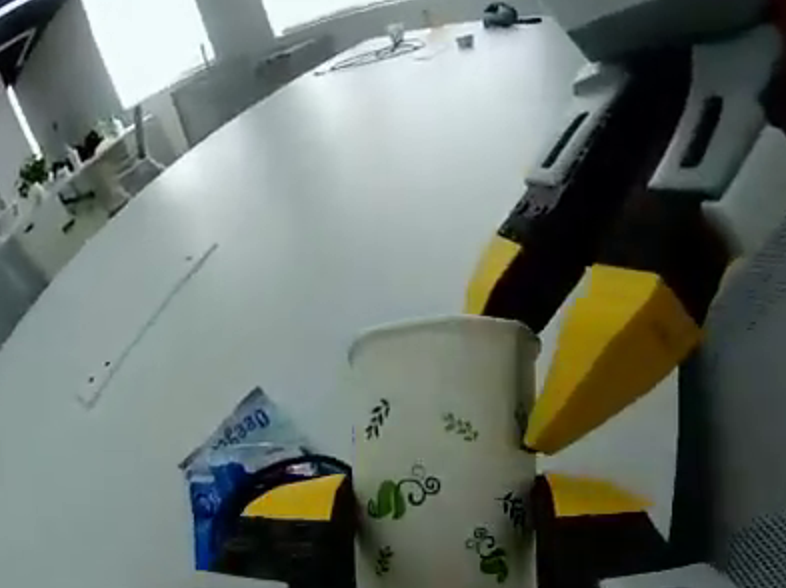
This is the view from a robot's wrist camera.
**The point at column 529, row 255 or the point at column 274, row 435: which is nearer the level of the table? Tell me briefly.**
It's the point at column 274, row 435.

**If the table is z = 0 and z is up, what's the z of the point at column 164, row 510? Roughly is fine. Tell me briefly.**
Its height is 0 cm.

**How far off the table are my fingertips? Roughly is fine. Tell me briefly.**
I'd estimate 13 cm.

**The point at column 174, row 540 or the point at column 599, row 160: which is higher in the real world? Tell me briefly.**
It's the point at column 599, row 160.

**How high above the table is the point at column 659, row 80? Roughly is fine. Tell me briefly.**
It's 21 cm up.

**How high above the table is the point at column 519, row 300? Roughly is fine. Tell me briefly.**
It's 16 cm up.

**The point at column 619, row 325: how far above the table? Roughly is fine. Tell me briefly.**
Its height is 18 cm.

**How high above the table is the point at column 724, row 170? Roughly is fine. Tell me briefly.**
Its height is 20 cm.

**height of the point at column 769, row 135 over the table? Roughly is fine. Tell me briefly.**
It's 21 cm up.

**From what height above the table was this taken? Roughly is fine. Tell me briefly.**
The camera is at 25 cm.

